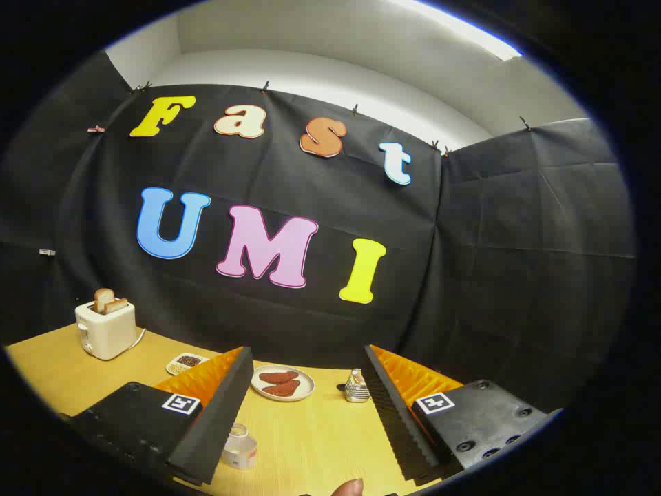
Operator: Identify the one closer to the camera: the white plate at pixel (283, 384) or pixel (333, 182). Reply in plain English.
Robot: The white plate at pixel (283, 384) is closer.
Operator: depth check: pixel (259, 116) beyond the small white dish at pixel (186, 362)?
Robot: yep
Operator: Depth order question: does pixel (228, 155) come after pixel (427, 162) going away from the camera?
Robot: nope
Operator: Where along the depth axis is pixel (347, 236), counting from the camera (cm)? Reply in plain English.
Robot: Somewhere near 92.6 centimeters.
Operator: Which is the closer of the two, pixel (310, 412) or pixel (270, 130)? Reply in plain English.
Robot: Closer: pixel (310, 412)
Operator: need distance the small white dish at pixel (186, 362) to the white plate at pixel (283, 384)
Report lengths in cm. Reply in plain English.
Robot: About 31.7 centimeters, straight-line.
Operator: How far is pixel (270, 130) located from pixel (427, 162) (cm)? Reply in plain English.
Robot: Roughly 84.4 centimeters in a straight line.
